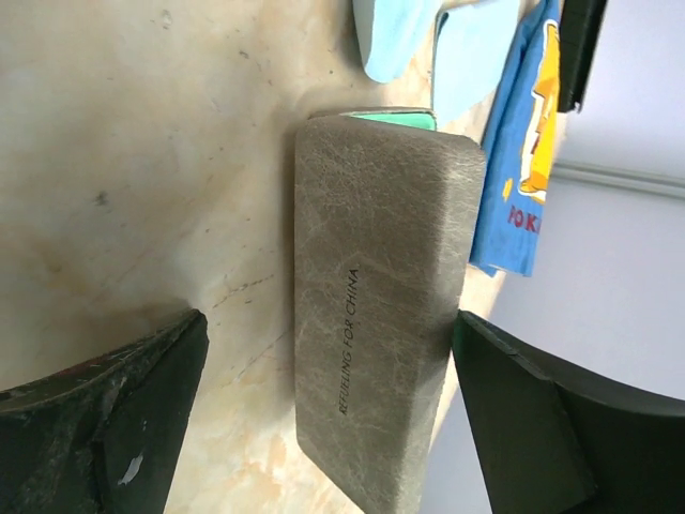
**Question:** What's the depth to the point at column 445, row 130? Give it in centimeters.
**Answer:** 28.9 cm

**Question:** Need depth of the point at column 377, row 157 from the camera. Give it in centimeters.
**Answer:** 12.8 cm

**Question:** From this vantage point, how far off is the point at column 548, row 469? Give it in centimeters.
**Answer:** 8.3 cm

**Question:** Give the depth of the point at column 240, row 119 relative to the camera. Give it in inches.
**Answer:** 5.6 in

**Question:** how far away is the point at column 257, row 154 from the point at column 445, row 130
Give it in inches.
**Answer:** 7.0 in

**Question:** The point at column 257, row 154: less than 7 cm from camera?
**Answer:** no

